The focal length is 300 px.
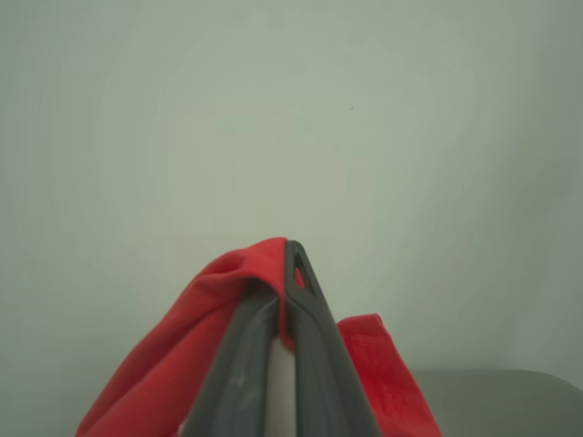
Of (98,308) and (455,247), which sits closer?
(98,308)

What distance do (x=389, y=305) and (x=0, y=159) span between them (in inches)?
28.95

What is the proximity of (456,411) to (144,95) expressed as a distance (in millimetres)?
784

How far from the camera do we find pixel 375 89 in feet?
1.748

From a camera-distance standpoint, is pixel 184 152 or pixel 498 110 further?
pixel 498 110

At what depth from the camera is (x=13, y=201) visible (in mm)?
477

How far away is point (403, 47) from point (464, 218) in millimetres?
351

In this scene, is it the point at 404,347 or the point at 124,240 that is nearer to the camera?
the point at 124,240

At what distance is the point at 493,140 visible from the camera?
60.0cm

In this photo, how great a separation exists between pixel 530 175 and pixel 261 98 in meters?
0.565

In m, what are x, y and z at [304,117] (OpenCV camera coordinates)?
(0.020, -0.170, 0.523)

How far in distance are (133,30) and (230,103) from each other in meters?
0.162

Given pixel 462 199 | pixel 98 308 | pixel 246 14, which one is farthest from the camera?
pixel 462 199

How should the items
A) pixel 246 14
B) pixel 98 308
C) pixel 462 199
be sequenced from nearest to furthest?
pixel 246 14 < pixel 98 308 < pixel 462 199

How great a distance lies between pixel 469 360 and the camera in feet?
2.356

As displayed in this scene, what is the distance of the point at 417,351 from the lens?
683 millimetres

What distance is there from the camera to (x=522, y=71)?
56.7 cm

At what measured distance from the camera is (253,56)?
0.485 metres

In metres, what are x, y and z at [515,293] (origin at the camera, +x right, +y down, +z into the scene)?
(0.534, 0.178, 0.698)

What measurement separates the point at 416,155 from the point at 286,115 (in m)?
0.256

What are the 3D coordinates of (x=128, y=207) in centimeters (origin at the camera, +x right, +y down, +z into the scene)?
(-27.6, -1.8, 51.2)

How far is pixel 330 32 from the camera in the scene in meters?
0.494

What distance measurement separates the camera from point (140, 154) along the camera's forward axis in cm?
49.5
